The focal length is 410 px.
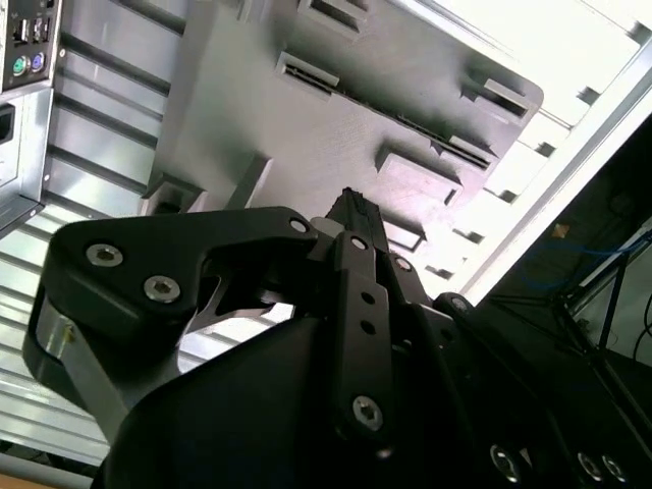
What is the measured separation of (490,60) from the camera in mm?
242

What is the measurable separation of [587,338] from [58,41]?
1.322 meters

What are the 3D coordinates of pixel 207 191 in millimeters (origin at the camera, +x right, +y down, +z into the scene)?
(-85, -36, 293)

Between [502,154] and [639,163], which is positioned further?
[639,163]

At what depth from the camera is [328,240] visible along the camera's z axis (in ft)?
0.428

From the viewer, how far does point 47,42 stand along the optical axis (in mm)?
233

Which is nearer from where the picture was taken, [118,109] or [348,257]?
[348,257]

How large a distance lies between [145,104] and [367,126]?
0.149 m

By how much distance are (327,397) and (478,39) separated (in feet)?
0.796

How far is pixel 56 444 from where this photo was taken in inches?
19.13

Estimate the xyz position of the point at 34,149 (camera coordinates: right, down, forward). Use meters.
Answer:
(-0.202, -0.064, 0.277)

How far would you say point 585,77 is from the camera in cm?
24.8

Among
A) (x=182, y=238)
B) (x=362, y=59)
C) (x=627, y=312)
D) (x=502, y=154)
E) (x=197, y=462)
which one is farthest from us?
(x=627, y=312)

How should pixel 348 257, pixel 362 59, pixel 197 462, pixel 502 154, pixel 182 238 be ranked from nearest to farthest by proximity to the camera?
pixel 197 462 → pixel 182 238 → pixel 348 257 → pixel 362 59 → pixel 502 154

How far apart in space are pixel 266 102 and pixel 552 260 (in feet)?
4.110

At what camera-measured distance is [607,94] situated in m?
0.253

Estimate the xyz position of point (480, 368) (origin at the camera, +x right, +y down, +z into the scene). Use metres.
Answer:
(0.035, 0.029, 0.091)

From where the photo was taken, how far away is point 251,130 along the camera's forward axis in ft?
0.880

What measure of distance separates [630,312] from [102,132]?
1508 millimetres

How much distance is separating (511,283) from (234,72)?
124.8 centimetres

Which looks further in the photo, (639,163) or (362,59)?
(639,163)

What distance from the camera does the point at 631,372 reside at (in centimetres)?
139.6

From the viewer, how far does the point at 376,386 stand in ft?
0.237
